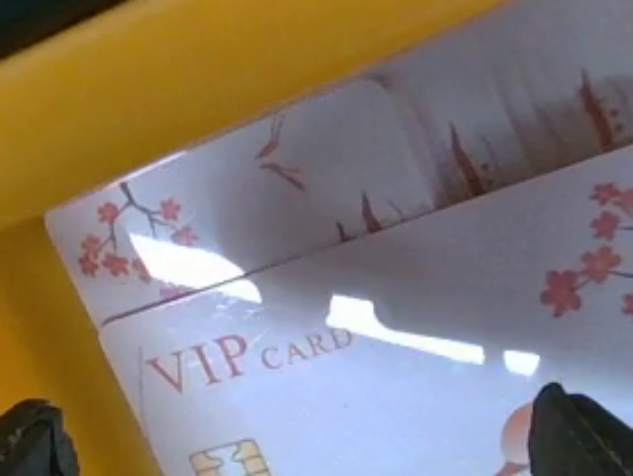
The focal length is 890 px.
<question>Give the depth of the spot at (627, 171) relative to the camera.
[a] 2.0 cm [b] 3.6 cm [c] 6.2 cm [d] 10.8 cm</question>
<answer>d</answer>
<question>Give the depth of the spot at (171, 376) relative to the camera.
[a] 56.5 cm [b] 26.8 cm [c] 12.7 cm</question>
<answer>c</answer>
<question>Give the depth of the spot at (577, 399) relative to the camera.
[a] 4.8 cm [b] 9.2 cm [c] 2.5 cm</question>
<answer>b</answer>
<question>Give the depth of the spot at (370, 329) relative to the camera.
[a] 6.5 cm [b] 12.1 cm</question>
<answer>b</answer>
